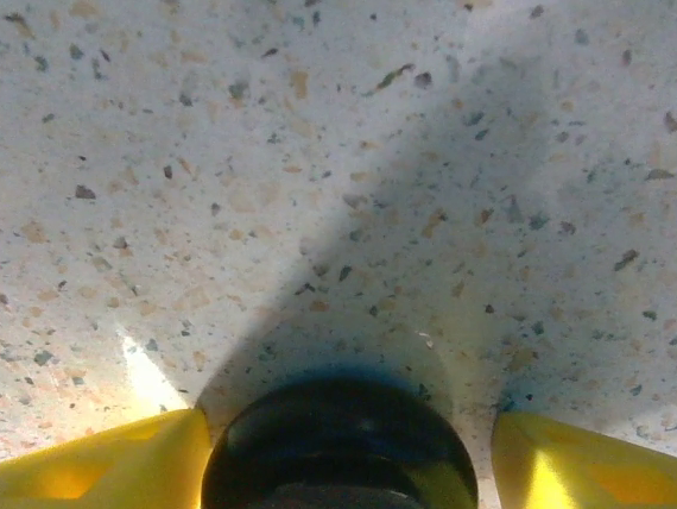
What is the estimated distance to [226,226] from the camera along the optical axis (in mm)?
73

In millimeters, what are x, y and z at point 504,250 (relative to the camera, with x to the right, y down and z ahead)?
(27, -1, 74)

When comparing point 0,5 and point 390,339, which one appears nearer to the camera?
point 0,5

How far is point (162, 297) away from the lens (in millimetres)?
78

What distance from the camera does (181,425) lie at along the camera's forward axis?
0.264ft

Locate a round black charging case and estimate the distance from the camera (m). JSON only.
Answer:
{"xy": [339, 466], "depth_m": 0.068}

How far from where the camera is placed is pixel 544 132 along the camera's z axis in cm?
6.6

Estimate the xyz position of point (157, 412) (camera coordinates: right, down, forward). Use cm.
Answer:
(-3.5, 3.1, 8.9)

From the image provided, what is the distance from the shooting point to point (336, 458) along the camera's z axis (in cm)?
6.8

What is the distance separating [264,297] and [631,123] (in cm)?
6.1

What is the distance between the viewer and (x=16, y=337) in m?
0.082

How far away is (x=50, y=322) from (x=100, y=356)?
0.010 m

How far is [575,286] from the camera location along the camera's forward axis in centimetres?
7.7

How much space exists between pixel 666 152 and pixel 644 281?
0.022 m

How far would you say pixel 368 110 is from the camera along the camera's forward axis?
0.213 feet
